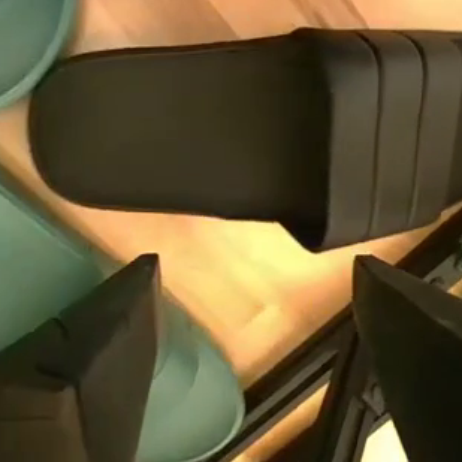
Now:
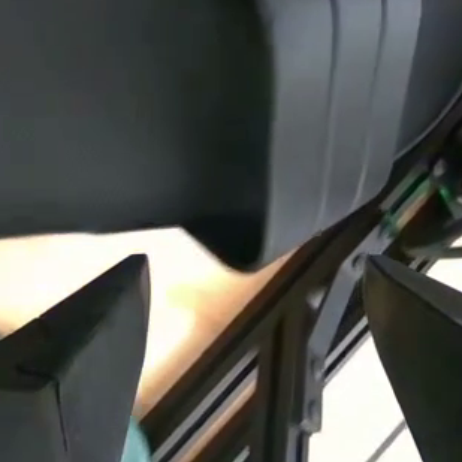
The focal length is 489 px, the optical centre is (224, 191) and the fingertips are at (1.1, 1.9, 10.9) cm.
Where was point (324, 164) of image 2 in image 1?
[378, 179]
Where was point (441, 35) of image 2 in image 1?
out of view
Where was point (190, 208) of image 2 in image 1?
[279, 209]
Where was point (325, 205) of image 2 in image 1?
[381, 210]
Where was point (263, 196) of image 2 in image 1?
[326, 201]
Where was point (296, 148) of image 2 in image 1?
[353, 165]
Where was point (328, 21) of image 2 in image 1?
[375, 84]
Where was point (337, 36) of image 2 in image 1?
[381, 94]
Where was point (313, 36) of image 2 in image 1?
[363, 94]
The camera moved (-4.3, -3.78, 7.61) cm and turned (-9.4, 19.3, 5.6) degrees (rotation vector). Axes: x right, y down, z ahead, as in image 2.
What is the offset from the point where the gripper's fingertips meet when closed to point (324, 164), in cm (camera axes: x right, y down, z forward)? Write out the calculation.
Match in image 1: (378, 179)
Lens distortion: small
Corrected for the turn = (378, 179) rotated by (9.4, -19.3, -5.6) degrees = (204, 93)
Disparity in x = 204 - 324 = -120 px
Pixels from centre = 204 - 224 = -20 px
Depth = (focal length · move right - pixels from centre · move ahead) / disparity = (489 · (-4.3) - (-20) · 7.61) / (-120) = (-2102.7 - (-152.2)) / (-120) = -1950.5 / (-120) = 16.3 cm
Right of the camera = (x - centre x) · depth / focal length = (324 - 224) · 16.3 / 489 = 3.3 cm
Down from the camera = (y - centre y) · depth / focal length = (164 - 191) · 16.3 / 489 = -0.9 cm
From the fingertips = (right, down, depth) - fingertips = (3.3, -0.9, 16.3) - (1.1, 1.9, 10.9) = (2.2, -2.8, 5.4) cm
Between the fingers? no
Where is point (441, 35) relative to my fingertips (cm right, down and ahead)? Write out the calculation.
Match in image 1: out of view, so can't triangulate
Estimated depth ≈ 20.3 cm
Right of the camera = (x - centre x) · depth / focal length = (441 - 224) · 20.3 / 489 = 9.0 cm
Down from the camera = (y - centre y) · depth / focal length = (35 - 191) · 20.3 / 489 = -6.5 cm
From the fingertips = (right, down, depth) - fingertips = (9.0, -6.5, 20.3) - (1.1, 1.9, 10.9) = (7.9, -8.4, 9.4) cm
Between the fingers? no
